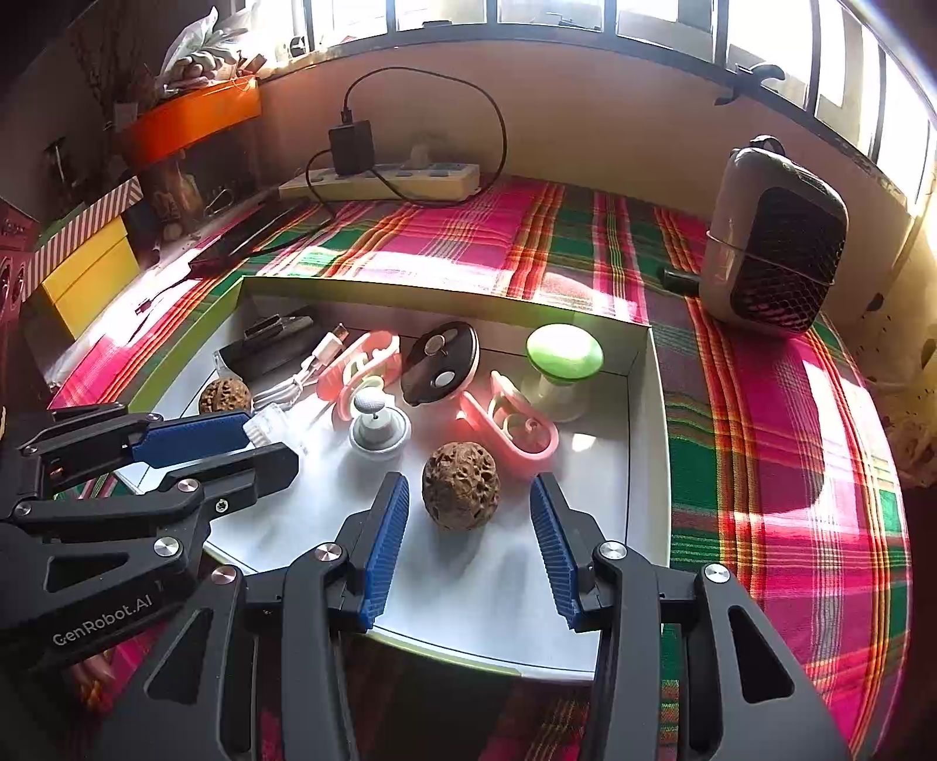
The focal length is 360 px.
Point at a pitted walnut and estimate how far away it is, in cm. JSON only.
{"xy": [461, 495], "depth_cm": 11.3}
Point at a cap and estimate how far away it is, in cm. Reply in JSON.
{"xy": [266, 425], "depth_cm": 12.9}
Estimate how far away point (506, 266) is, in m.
0.251
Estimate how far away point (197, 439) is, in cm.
12.0
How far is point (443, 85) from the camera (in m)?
0.336
